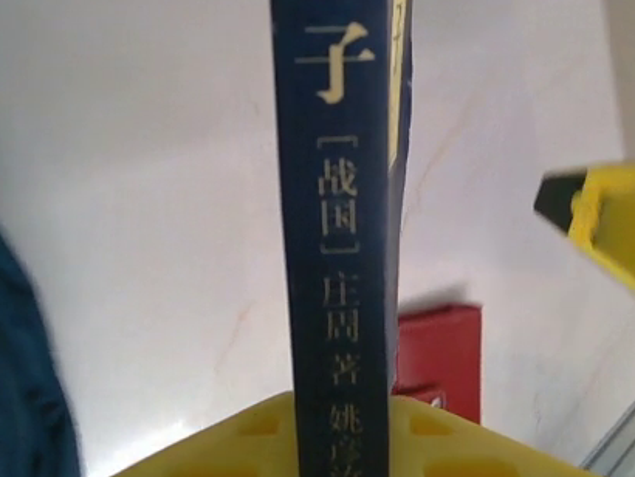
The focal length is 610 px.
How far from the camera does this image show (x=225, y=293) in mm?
297

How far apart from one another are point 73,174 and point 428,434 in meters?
0.211

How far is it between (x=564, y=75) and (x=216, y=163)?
317 millimetres

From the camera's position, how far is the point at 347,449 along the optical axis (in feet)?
0.192

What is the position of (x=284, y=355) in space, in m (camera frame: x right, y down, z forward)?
(-0.017, 0.060, 0.321)

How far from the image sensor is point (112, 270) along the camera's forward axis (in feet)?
0.862

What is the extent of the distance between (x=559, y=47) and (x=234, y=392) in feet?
1.179

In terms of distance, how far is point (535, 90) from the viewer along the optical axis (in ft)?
1.461

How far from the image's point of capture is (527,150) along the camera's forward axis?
0.443 m

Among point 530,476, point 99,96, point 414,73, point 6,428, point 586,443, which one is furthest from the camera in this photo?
point 586,443

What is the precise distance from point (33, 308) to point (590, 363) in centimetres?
46.9

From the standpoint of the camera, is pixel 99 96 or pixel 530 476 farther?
pixel 99 96

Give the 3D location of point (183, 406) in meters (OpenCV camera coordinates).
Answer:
(-0.062, 0.077, 0.289)

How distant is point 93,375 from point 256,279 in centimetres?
8.7

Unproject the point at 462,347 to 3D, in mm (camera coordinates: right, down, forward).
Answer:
(92, 69, 388)

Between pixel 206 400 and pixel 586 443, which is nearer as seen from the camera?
pixel 206 400

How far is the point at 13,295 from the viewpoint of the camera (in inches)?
7.56

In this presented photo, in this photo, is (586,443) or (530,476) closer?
(530,476)

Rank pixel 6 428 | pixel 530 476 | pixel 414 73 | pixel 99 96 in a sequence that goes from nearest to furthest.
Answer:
pixel 530 476 < pixel 6 428 < pixel 99 96 < pixel 414 73

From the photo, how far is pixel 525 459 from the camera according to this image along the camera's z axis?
71 mm

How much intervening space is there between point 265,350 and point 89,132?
5.38 inches

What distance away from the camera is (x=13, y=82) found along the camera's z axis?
232mm

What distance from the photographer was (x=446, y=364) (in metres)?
0.383
